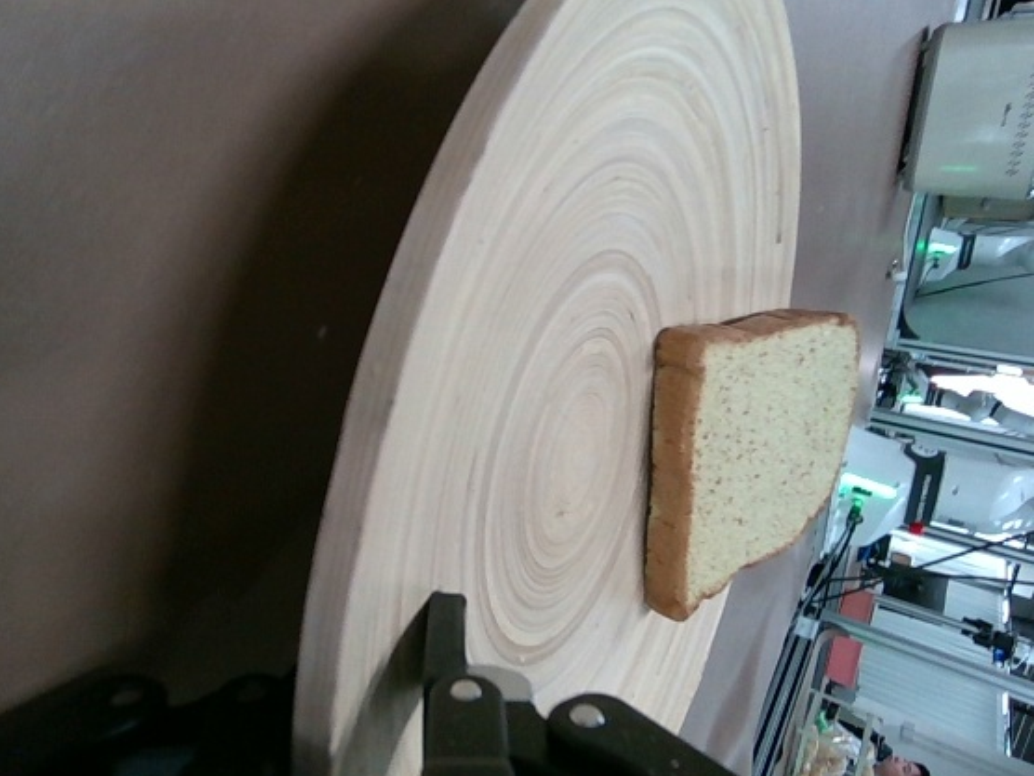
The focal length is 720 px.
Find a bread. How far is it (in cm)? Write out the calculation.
Pixel: (755, 393)
Endpoints: (746, 564), (759, 313)
Span in the image = √((759 − 746)² + (564 − 313)²) = 251 px
True span ≈ 10.5 cm
Distance = focal length × true span ÷ span in the image = 720 × 10.5 ÷ 251 = 30.1 cm
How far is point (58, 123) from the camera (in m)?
0.09
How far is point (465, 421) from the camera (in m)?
0.16
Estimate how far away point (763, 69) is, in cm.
23.0
